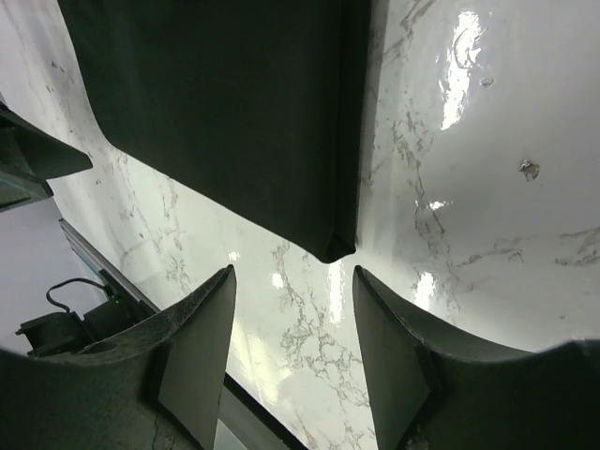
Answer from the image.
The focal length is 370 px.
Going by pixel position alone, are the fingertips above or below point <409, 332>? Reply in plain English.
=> In the camera image, the fingertips are above point <409, 332>.
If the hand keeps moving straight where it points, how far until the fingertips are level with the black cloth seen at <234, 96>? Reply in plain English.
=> The fingertips would draw even with the black cloth seen at <234, 96> after a forward move of 68 millimetres.
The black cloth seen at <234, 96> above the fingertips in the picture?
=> Yep.
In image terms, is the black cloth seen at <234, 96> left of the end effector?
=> Yep.
